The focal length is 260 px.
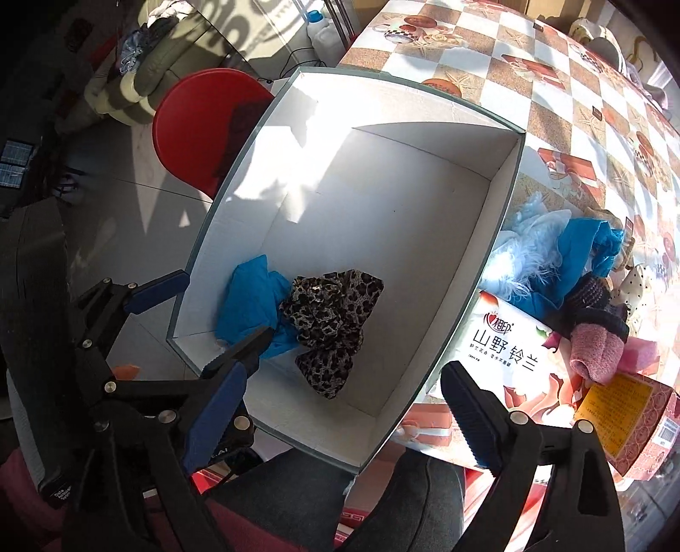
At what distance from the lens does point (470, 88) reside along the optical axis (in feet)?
0.737

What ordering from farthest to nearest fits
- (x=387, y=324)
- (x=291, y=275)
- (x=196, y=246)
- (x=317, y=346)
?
(x=291, y=275) > (x=387, y=324) > (x=317, y=346) > (x=196, y=246)

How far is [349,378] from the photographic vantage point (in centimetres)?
25.9

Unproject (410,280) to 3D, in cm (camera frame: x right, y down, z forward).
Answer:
(6.5, -1.0, 24.7)

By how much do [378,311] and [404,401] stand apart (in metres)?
0.105

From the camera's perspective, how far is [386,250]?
252 millimetres

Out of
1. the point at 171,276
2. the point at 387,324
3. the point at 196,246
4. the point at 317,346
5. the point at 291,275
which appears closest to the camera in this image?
the point at 171,276

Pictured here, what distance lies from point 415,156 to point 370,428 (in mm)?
279

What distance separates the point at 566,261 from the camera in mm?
174

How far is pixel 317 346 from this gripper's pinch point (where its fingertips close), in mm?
103

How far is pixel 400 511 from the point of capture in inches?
9.83

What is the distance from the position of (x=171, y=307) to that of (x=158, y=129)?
0.927 metres

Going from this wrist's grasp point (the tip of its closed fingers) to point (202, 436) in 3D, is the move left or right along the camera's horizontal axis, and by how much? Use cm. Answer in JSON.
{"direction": "left", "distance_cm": 4.8}

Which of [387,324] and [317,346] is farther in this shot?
[387,324]

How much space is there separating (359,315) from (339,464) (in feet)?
0.404

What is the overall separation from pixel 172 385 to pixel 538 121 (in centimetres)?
42.1

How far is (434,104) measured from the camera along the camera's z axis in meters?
0.162

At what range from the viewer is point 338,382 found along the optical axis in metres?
0.218

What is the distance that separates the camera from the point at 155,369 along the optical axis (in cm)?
115.7

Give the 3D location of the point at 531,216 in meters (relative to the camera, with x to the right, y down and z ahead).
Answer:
(0.178, -0.070, 0.194)

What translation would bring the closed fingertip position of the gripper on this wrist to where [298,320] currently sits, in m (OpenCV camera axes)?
(-0.040, -0.011, 0.094)

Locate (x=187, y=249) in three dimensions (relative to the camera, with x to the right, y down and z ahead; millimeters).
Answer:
(-702, -183, 1027)

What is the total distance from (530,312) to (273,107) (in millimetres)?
288

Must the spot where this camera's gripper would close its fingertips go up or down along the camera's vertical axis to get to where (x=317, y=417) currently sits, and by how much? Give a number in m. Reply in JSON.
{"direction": "down", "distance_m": 0.077}

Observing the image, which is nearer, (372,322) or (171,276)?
(171,276)

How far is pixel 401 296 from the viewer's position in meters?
0.249
